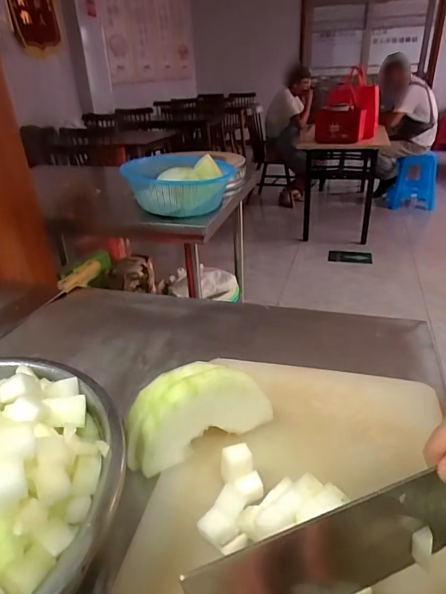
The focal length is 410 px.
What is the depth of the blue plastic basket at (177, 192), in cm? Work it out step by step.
Endpoints: (120, 172), (236, 172)
Physical size ≈ 38.7 cm
Size in the image = 236 - 120 = 116 px
Distance from the camera = focal length · physical size / size in the image = 410 · 38.7 / 116 = 136.8 cm
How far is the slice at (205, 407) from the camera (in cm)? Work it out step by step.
Endpoints: (127, 466), (269, 399)
Physical size ≈ 18.4 cm
Size in the image = √((269 - 127)² + (466 - 399)²) = 157 px
Distance from the camera = focal length · physical size / size in the image = 410 · 18.4 / 157 = 48.1 cm
